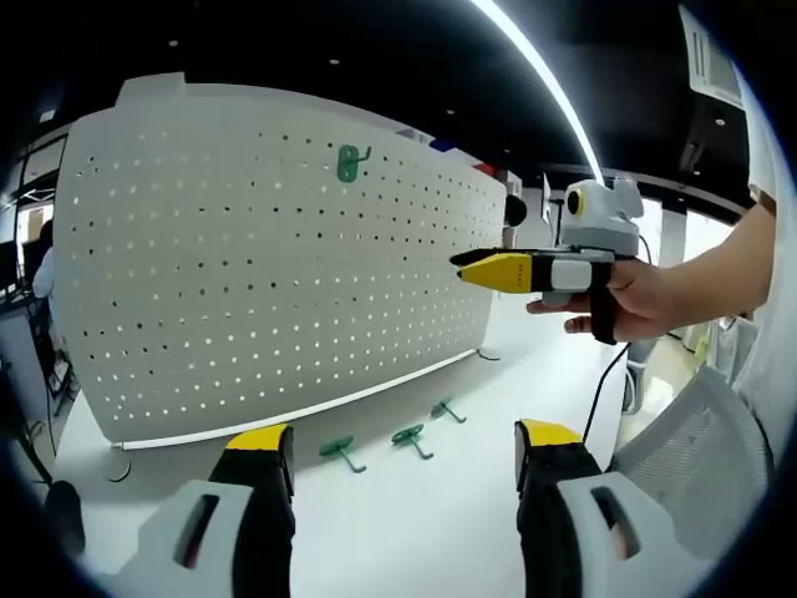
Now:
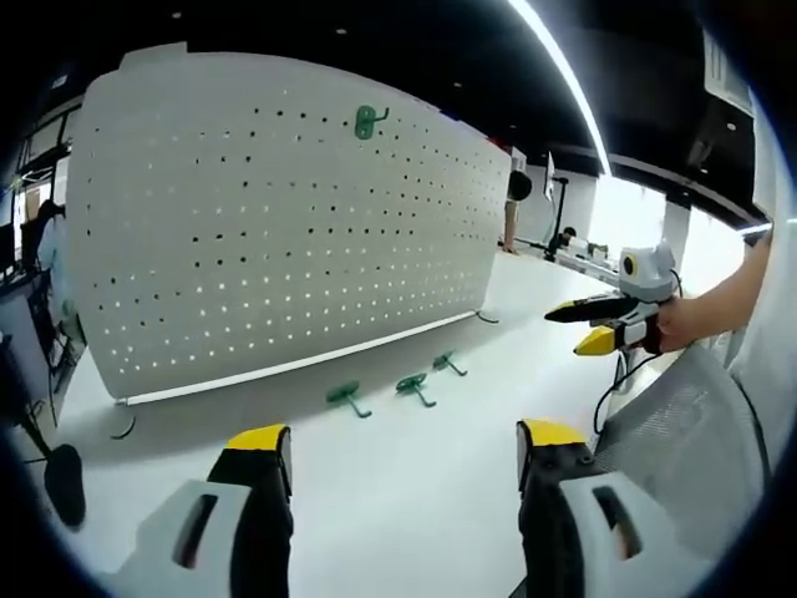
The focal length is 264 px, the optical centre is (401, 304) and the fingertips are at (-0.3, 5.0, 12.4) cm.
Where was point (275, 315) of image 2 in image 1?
[267, 369]
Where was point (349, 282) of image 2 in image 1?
[342, 331]
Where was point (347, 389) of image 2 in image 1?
[340, 443]
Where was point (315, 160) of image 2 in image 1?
[299, 205]
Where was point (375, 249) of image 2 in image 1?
[367, 296]
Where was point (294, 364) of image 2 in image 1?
[287, 416]
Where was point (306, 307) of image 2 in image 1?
[299, 359]
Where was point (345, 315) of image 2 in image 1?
[338, 366]
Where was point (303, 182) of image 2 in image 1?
[288, 231]
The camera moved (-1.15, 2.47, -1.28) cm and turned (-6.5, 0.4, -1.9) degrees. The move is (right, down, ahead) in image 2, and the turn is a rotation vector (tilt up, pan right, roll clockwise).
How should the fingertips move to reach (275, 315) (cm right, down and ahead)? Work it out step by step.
In image 1: (267, 369)
Lens distortion: too large to triangulate
Depth ~ 28.5 cm
Right of the camera ~ -14.8 cm
Down from the camera ~ 1.3 cm
From the fingertips = (right, down, depth) - fingertips = (-14.8, 1.3, 28.5) - (-0.3, 5.0, 12.4) = (-14.5, -3.7, 16.1) cm
If I closed now, would that point be between the fingertips? no
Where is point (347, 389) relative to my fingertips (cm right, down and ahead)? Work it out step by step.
In image 1: (340, 443)
Lens distortion: too large to triangulate
Depth ~ 29.5 cm
Right of the camera ~ -6.4 cm
Down from the camera ~ 10.0 cm
From the fingertips = (right, down, depth) - fingertips = (-6.4, 10.0, 29.5) - (-0.3, 5.0, 12.4) = (-6.1, 5.0, 17.1) cm
If I closed now, would that point be between the fingertips? no
